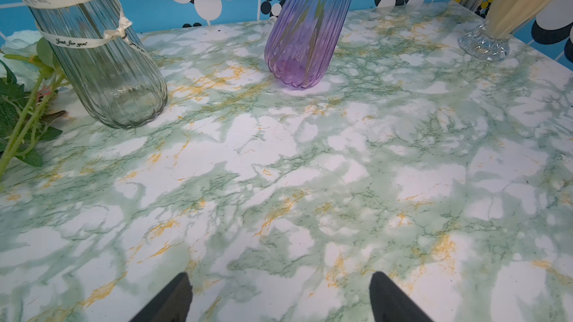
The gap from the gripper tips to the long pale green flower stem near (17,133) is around 35.4cm.
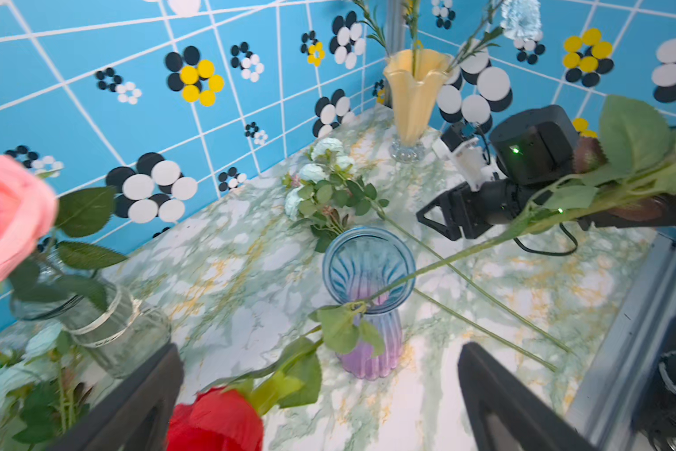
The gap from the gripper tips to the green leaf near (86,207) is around 20.9cm.
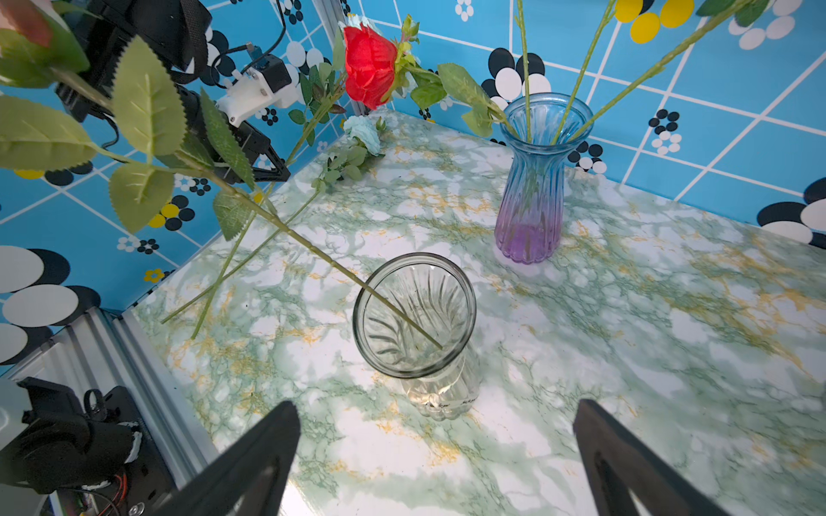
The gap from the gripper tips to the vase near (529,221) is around 35.0cm.
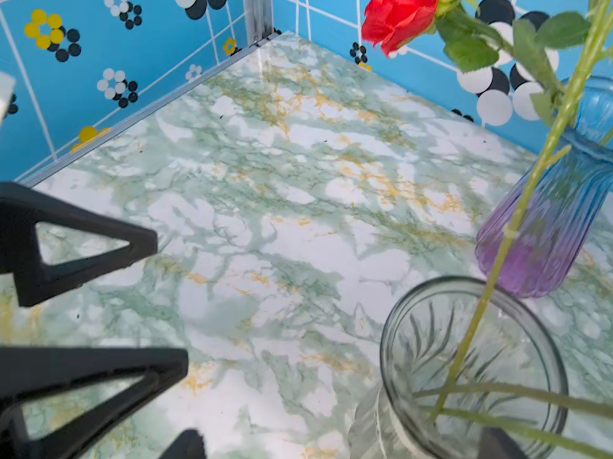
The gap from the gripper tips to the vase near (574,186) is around 35.8cm.
